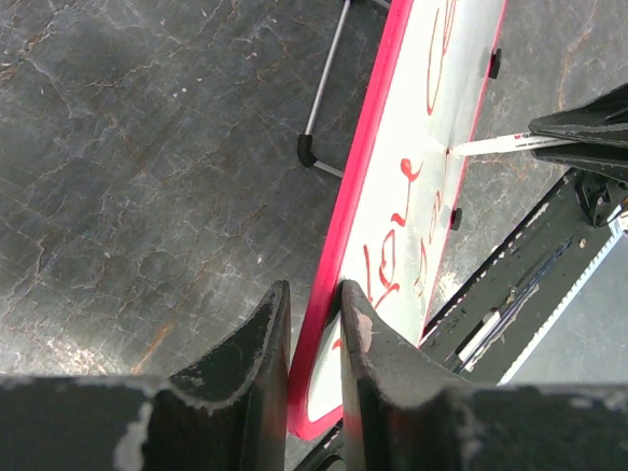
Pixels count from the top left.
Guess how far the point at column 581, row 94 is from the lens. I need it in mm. About 546 mm
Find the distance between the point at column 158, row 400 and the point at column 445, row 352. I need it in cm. About 46.1 cm
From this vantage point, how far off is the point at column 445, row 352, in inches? About 18.1 in
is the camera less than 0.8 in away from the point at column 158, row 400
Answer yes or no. No
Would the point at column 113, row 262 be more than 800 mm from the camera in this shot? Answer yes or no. No
